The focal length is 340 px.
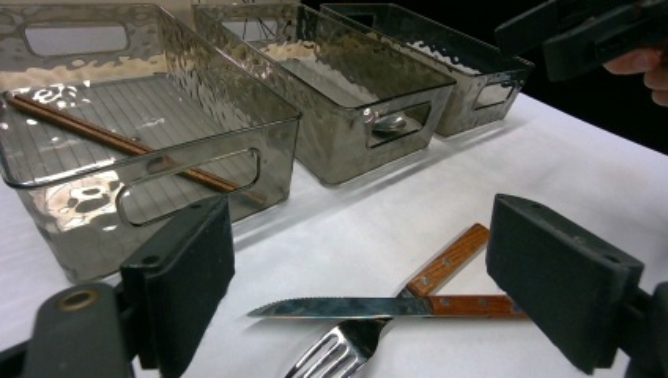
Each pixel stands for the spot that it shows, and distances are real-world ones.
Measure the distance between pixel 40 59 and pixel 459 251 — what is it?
415 mm

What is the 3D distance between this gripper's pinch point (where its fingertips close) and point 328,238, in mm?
139

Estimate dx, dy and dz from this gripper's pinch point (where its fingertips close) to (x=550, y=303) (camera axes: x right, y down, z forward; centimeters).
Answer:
(3.8, 1.7, -4.0)

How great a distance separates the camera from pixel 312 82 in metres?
0.457

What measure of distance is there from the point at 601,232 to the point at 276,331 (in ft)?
1.005

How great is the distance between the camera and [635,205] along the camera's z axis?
1.181 feet

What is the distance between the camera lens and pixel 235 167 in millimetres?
287

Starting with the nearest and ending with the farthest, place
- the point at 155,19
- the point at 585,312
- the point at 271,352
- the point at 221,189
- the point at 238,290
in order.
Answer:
the point at 585,312 → the point at 271,352 → the point at 238,290 → the point at 221,189 → the point at 155,19

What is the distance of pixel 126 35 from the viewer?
355 mm

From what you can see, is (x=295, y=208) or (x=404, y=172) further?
(x=404, y=172)

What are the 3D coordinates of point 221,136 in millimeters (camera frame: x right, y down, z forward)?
(-63, -30, 191)

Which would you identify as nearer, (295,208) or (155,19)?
(295,208)

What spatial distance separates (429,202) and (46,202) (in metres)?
0.262

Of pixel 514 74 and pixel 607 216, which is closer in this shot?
pixel 607 216

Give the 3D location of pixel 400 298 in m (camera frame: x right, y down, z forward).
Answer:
(0.041, 0.067, 0.209)

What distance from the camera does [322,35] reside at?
47.0cm

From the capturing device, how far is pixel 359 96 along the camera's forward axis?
0.441 m

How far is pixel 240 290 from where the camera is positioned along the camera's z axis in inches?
8.08

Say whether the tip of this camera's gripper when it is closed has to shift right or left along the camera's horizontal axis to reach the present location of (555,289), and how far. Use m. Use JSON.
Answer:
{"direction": "right", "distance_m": 0.038}

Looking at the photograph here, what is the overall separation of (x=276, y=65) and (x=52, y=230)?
19.5cm

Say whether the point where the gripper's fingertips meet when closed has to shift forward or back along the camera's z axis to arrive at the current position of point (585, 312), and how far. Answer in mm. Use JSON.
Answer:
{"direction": "back", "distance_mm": 48}

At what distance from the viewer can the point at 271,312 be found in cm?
18.7

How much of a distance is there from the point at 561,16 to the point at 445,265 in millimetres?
191

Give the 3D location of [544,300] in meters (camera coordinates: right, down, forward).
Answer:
(0.047, 0.025, 0.075)

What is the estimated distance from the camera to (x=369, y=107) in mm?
257

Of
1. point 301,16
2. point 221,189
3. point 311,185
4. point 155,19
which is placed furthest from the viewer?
point 301,16

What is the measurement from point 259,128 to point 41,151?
0.626 feet
